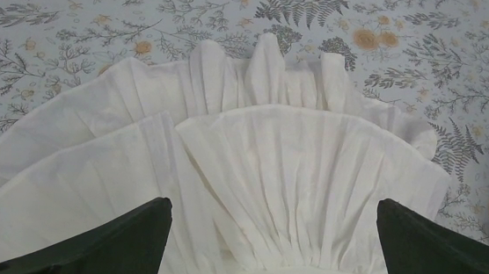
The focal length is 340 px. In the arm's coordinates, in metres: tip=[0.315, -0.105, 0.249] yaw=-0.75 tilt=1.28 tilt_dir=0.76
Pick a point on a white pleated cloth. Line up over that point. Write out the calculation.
White pleated cloth: at (262, 176)
Where the gripper would land: (234, 260)
Gap right in the picture ≈ 0.026 m
Gap up in the picture ≈ 0.089 m
Picture right, in the arm's axes = (cos(yaw), sin(yaw)) = (cos(-0.75), sin(-0.75)) = (0.732, -0.682)
Picture up, in the arm's axes = (-sin(yaw), cos(yaw)) = (0.682, 0.732)
Move = gap right * picture right + gap up * picture up = 0.026 * (0.732, -0.682) + 0.089 * (0.682, 0.732) = (0.080, 0.047) m
Target = tip + move = (0.315, -0.105) + (0.080, 0.047) = (0.395, -0.058) m
Distance to move = sqrt(0.080^2 + 0.047^2) = 0.093 m
Lined up already (within 0.02 m)? 0.093 >= 0.02, so no
